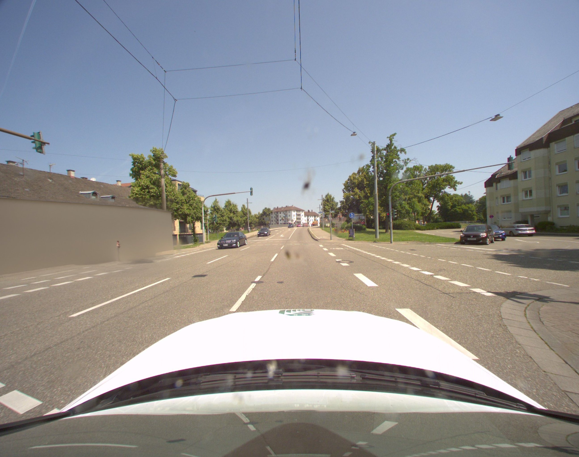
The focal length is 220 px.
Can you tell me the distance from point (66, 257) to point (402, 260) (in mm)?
35467

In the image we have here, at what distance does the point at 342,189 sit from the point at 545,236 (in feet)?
135

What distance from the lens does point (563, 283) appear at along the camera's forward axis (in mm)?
5444

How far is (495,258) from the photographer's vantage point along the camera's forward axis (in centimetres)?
987

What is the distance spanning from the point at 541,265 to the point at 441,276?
4.59m

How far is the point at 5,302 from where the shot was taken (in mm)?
5394

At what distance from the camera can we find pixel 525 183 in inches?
1207

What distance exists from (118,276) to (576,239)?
3161 cm

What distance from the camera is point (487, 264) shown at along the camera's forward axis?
8216 millimetres

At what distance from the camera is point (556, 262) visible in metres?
8.30

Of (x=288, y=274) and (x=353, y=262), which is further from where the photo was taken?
(x=353, y=262)

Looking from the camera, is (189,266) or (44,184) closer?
(189,266)

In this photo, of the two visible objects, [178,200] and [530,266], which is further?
[178,200]

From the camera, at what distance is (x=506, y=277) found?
622 centimetres

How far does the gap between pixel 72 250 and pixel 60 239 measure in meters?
1.85

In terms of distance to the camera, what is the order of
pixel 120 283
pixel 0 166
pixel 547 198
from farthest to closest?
1. pixel 547 198
2. pixel 0 166
3. pixel 120 283

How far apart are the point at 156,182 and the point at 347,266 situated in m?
24.3

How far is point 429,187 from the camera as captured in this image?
6064cm

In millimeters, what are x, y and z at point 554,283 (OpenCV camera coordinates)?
(6564, 1389, 5450)

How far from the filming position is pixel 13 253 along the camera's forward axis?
21.4m

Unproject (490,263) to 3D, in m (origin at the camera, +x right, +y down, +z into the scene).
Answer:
(7.82, 1.41, 8.61)

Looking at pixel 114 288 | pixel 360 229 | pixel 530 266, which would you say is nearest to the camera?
pixel 114 288

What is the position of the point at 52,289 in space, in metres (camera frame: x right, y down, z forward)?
(-7.40, 1.89, 6.65)
